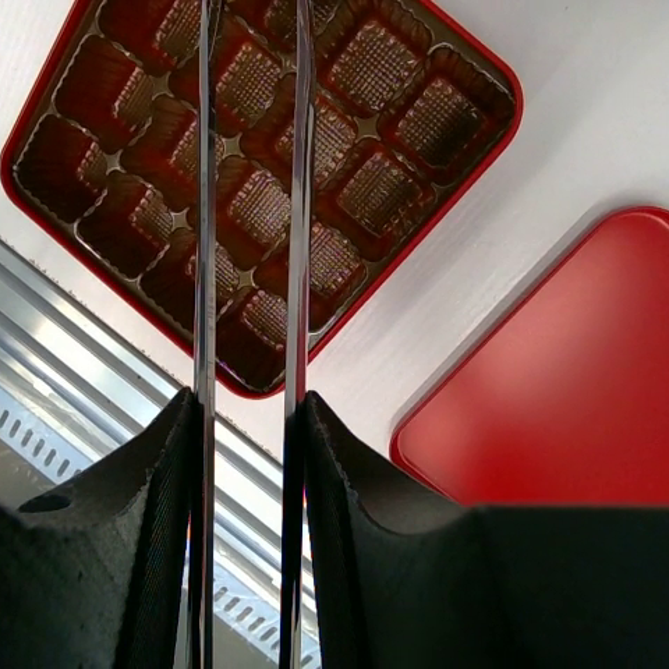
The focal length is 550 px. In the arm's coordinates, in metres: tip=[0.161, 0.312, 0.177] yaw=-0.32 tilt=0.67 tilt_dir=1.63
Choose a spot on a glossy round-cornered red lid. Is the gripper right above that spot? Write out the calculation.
Glossy round-cornered red lid: pixel (574, 407)
Spot straight below the gripper: (325, 309)
Gap right in the picture ≈ 0.125 m
Gap up in the picture ≈ -0.052 m
Picture right, in the arm's axes = (cos(yaw), sin(yaw)) = (cos(-0.32), sin(-0.32)) = (0.949, -0.315)
Picture up, in the arm's axes = (-sin(yaw), cos(yaw)) = (0.315, 0.949)
Move = gap right * picture right + gap up * picture up = 0.125 * (0.949, -0.315) + (-0.052) * (0.315, 0.949) = (0.102, -0.089) m
Goal = tip + move = (0.161, 0.312) + (0.102, -0.089) = (0.263, 0.223) m
Distance to move = sqrt(0.102^2 + (-0.089)^2) = 0.135 m
Lined up (within 0.02 m)? 0.135 >= 0.02, so no
